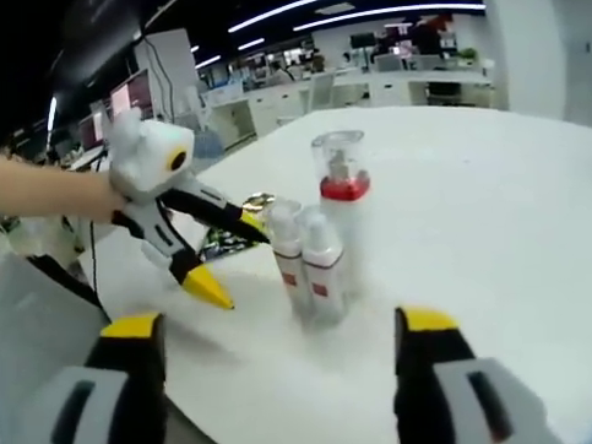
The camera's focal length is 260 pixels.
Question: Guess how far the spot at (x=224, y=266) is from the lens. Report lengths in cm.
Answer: 35.3

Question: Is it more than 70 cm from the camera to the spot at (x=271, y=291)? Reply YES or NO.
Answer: NO

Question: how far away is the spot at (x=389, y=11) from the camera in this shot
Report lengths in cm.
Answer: 381.8

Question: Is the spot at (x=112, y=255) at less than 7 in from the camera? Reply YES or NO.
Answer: NO

